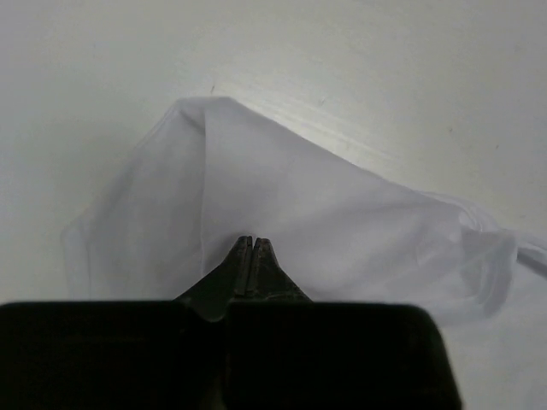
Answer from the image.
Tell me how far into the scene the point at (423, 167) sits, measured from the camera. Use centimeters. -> Its depth is about 22.9 cm.
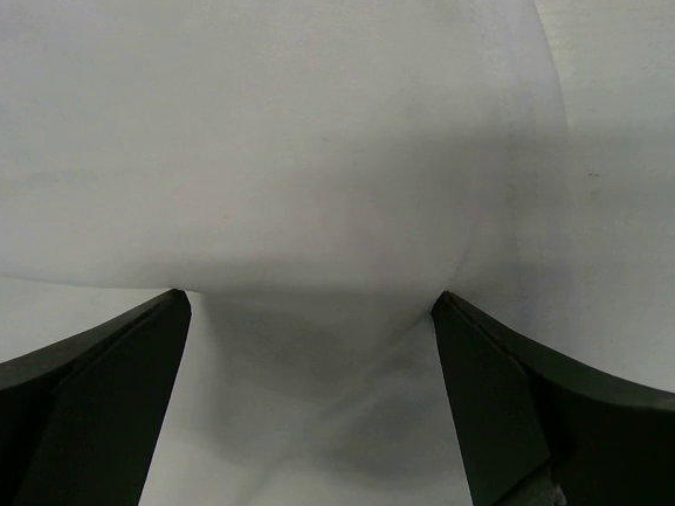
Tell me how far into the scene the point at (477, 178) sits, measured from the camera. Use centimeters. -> Its depth is about 13.8 cm.
